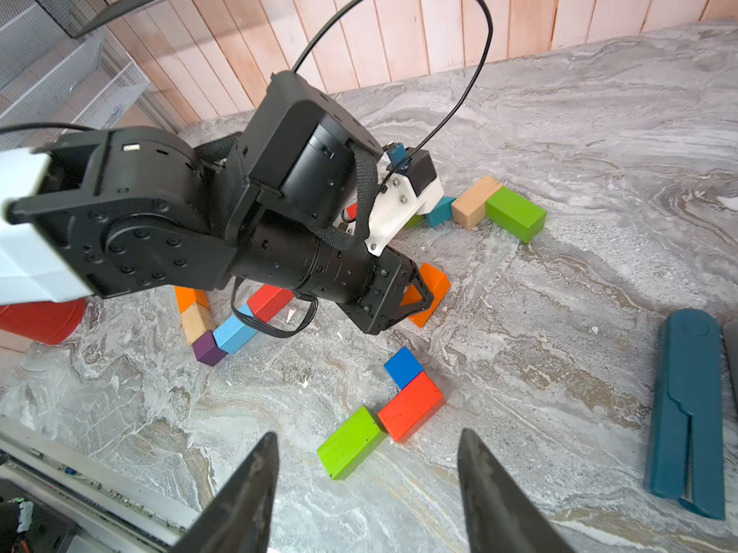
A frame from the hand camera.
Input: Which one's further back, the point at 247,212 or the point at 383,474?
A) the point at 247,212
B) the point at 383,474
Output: B
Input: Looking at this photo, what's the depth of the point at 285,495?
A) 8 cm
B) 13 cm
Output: A
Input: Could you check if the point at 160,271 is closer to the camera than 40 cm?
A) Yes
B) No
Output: A
